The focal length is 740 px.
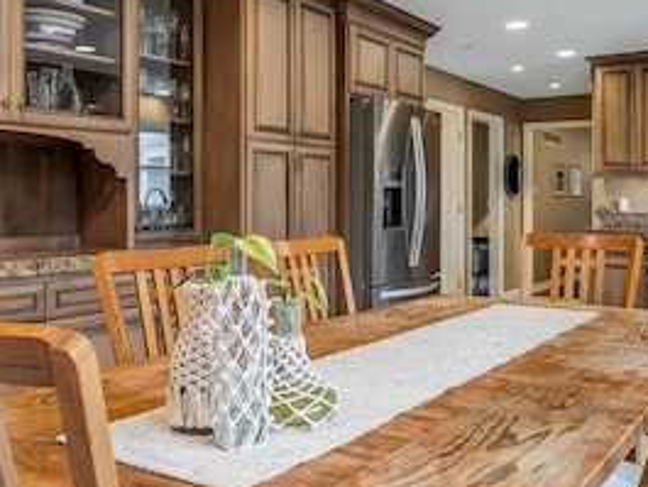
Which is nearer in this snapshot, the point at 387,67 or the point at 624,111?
the point at 387,67

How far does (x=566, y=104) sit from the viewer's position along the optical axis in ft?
27.0

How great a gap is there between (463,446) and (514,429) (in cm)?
12

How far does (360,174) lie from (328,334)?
2246mm

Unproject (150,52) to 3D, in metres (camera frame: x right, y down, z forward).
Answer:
(-0.82, -0.92, 3.52)

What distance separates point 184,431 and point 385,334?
93 centimetres

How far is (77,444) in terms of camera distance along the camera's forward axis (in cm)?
70

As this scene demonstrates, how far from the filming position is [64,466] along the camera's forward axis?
3.51 ft

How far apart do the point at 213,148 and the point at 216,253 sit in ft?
7.19

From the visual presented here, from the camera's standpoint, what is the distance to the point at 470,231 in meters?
7.42

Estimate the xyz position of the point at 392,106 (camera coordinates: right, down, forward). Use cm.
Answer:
(41, -82, 436)

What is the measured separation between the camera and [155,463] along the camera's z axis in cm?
107

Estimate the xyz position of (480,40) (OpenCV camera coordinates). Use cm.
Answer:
(118, -153, 542)

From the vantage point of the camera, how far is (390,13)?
14.6 ft

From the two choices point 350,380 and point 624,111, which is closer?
point 350,380

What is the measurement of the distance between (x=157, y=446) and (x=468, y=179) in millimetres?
6488

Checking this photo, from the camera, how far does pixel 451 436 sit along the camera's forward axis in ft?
3.87

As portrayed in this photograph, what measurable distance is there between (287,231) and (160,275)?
1.90 meters

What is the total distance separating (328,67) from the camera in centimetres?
413

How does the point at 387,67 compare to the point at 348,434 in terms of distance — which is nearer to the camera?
the point at 348,434

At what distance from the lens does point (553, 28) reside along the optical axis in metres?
4.98

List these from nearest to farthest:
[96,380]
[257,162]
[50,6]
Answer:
[96,380] → [50,6] → [257,162]

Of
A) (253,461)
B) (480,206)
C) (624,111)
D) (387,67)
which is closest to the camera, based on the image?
(253,461)
